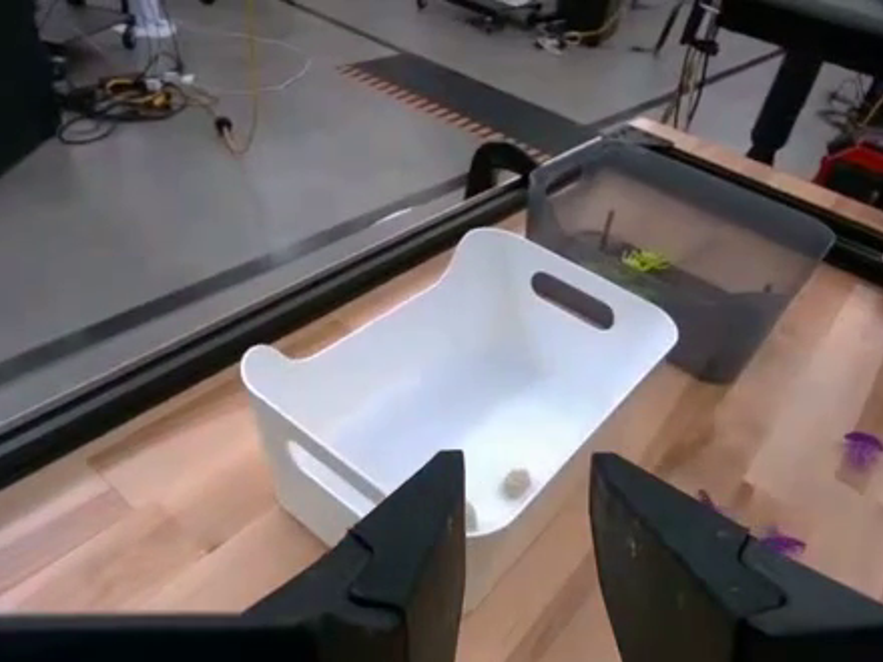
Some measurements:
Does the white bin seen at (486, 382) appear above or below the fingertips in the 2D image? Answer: above
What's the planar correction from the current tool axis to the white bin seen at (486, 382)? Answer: left: 2 mm / down: 91 mm
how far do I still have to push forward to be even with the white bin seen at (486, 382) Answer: 280 mm
